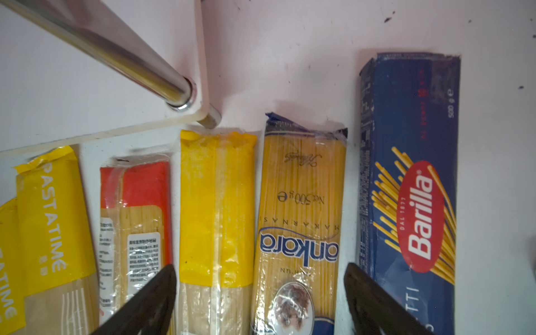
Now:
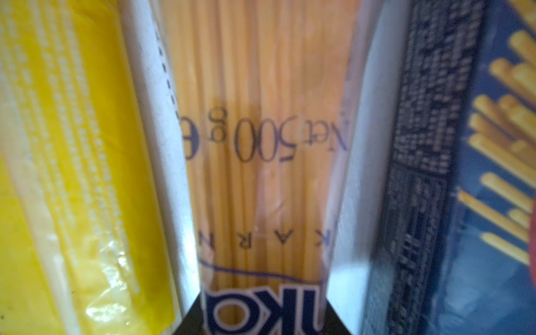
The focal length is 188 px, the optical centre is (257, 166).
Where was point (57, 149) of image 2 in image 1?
[231, 193]
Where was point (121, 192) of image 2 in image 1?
[246, 212]
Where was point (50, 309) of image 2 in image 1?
[209, 258]
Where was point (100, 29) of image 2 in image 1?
[251, 157]
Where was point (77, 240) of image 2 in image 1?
[228, 228]
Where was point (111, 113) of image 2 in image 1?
[249, 183]
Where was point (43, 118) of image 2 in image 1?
[230, 183]
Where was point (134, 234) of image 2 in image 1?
[247, 230]
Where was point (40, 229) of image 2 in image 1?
[217, 222]
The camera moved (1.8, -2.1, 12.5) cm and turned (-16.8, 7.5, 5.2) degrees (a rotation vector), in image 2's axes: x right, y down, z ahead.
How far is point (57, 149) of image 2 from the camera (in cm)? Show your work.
Match in image 1: (231, 193)
Lens distortion: small
Without the rotation = (231, 193) rotated by (16.8, -7.5, -5.2) degrees = (205, 141)
Parallax in x = 205 - 57 = 148 px
Pixels from centre = 205 - 257 = -52 px
Depth = (focal length · move right - pixels from centre · move ahead) / parallax = (188 · 1.8 - (-52) · 12.5) / 148 = (338.4 - (-650)) / 148 = 988.4 / 148 = 6.7 cm
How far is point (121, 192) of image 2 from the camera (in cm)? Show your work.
Match in image 1: (246, 212)
Lens distortion: small
Without the rotation = (246, 212) rotated by (16.8, -7.5, -5.2) degrees = (223, 158)
Parallax in x = 223 - 121 = 102 px
Pixels from centre = 223 - 257 = -34 px
Depth = (focal length · move right - pixels from centre · move ahead) / parallax = (188 · 1.8 - (-34) · 12.5) / 102 = (338.4 - (-425)) / 102 = 763.4 / 102 = 7.5 cm
